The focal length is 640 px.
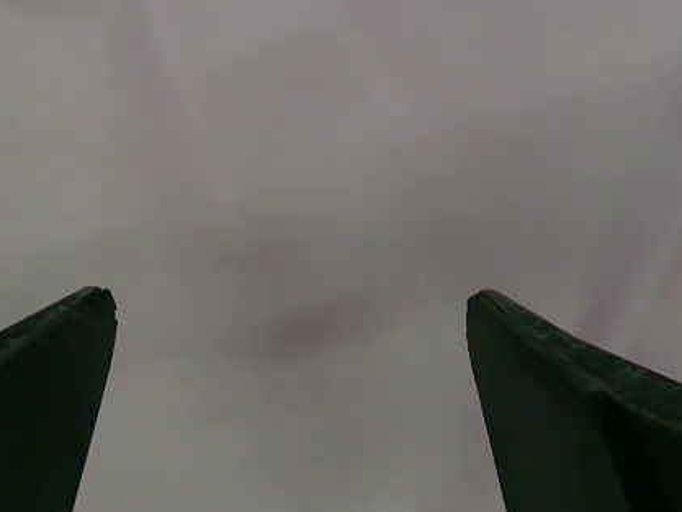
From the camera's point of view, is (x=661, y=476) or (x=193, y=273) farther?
(x=193, y=273)

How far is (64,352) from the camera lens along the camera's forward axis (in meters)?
0.119

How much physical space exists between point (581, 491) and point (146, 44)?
19.4cm

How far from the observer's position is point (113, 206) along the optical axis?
22.4 centimetres

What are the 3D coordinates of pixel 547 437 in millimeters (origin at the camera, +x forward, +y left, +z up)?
(102, -32, -28)

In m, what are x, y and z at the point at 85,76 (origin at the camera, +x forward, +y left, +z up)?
(0.219, 0.090, 0.063)

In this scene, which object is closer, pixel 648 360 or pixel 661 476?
pixel 661 476

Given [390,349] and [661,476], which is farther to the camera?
[390,349]

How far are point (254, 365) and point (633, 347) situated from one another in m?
0.133

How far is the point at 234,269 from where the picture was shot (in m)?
0.227

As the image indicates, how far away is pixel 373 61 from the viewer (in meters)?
0.219

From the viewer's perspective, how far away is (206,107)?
0.723 ft

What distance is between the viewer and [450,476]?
23.3cm

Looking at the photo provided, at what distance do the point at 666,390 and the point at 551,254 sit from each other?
0.466ft

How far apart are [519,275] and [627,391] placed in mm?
143

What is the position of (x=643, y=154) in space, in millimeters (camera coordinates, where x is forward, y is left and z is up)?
(221, -103, 35)

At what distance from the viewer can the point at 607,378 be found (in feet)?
0.300

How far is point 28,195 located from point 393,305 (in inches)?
5.36

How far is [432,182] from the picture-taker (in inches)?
8.79

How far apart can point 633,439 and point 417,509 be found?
6.89 inches

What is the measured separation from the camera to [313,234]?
22.5 cm
